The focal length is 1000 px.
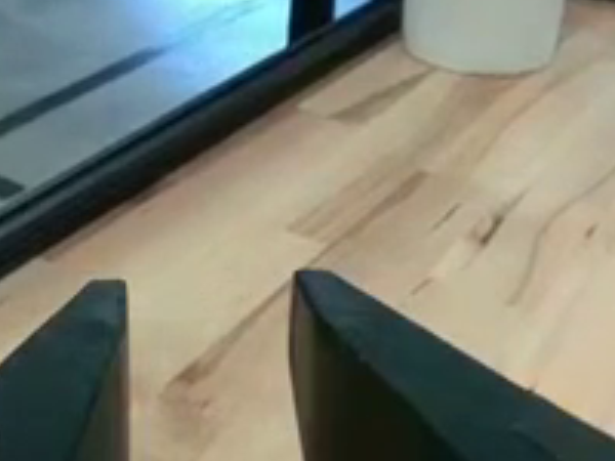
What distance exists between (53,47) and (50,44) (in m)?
0.03

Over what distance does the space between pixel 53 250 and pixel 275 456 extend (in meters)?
0.15

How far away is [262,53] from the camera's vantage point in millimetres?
3078

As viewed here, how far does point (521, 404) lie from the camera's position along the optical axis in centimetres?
7.9

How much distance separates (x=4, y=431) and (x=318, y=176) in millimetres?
441

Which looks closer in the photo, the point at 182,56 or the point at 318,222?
the point at 318,222

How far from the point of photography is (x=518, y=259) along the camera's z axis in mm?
457

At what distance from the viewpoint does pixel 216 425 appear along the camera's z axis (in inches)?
13.80

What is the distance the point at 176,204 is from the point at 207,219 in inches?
0.82

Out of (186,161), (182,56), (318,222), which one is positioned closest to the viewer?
(318,222)

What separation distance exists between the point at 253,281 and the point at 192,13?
3.05 metres

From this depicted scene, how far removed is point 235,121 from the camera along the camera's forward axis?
545 mm

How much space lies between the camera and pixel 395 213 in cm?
48.3

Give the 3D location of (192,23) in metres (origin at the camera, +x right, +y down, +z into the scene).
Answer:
(-0.386, -0.688, 3.264)

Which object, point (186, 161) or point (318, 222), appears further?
point (186, 161)

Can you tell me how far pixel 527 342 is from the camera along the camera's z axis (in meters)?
0.41

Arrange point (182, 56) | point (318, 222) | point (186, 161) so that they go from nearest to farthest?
1. point (318, 222)
2. point (186, 161)
3. point (182, 56)

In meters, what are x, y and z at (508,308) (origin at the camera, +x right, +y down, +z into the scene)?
(0.077, 0.030, 0.424)

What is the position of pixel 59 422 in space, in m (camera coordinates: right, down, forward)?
(-0.018, 0.014, 0.070)

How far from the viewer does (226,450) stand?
0.34m

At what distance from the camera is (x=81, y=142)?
2.47 meters

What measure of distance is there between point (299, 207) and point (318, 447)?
38.4 cm
